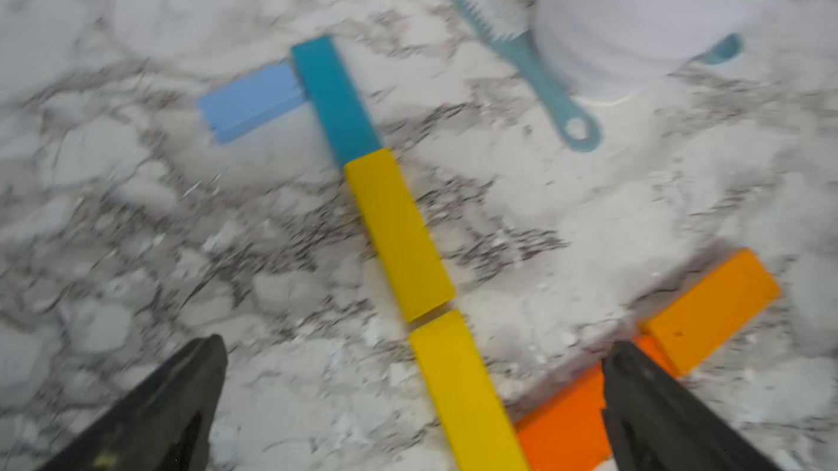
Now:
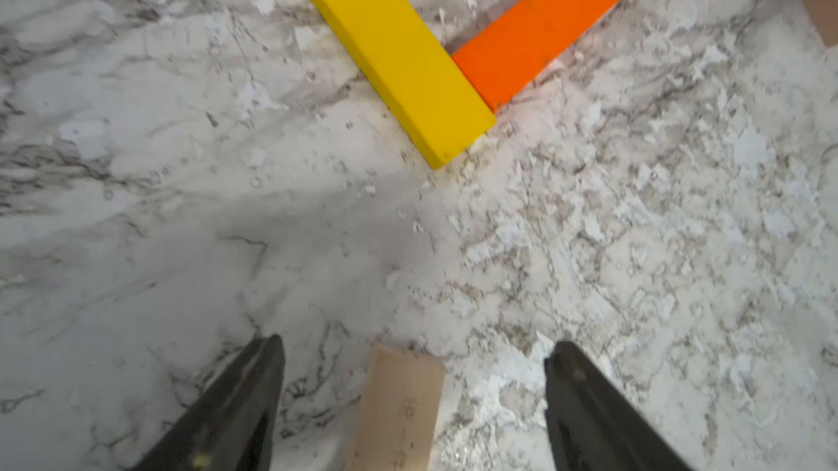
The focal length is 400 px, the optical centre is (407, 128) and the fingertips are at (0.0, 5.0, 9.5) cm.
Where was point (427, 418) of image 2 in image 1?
out of view
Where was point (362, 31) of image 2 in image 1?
[444, 395]
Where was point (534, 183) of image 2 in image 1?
out of view
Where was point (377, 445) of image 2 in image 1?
out of view
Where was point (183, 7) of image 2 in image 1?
[312, 330]
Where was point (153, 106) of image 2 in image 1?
[273, 421]
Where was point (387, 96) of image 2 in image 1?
[455, 455]
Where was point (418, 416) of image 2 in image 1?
out of view
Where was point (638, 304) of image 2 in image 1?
out of view
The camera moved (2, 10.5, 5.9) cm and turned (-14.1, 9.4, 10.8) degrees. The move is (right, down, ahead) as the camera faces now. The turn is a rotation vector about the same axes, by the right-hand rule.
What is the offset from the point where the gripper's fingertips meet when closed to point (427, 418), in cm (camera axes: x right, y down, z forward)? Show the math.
Same point in image 1: out of view, so can't triangulate
Depth ≈ 13.6 cm
Right of the camera ≈ 0.7 cm
Down from the camera ≈ 9.2 cm
From the fingertips = (right, down, depth) − fingertips = (0.7, 9.2, 13.6) − (0.0, 5.0, 9.5) = (0.7, 4.2, 4.1) cm
Between the fingers? no
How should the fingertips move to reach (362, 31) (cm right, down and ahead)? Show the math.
Same point in image 1: (444, 395)
Lens distortion: small, but non-square pixels can throw off triangulation
Depth ≈ 15.9 cm
Right of the camera ≈ -1.8 cm
Down from the camera ≈ -3.6 cm
From the fingertips = (right, down, depth) − fingertips = (-1.8, -3.6, 15.9) − (0.0, 5.0, 9.5) = (-1.8, -8.6, 6.4) cm
Between the fingers? no
